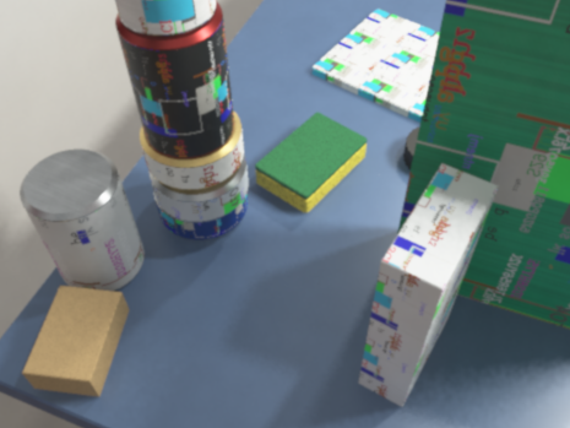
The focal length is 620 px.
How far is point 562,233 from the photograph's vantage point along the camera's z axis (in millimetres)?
432

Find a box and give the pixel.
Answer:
(422,280)

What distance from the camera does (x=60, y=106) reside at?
766 mm

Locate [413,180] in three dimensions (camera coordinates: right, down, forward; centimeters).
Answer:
(9.4, -2.4, 44.8)

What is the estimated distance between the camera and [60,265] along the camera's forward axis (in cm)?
50.9

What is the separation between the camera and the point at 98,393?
18.74 inches

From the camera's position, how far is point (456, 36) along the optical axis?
1.150ft

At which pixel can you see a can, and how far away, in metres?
[83,218], 0.459 metres

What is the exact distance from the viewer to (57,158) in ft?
1.605

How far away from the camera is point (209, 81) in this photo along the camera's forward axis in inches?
17.44

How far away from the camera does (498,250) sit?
1.541 feet

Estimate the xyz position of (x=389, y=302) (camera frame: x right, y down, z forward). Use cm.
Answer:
(6.4, 5.4, 37.7)

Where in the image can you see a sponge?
(310, 161)
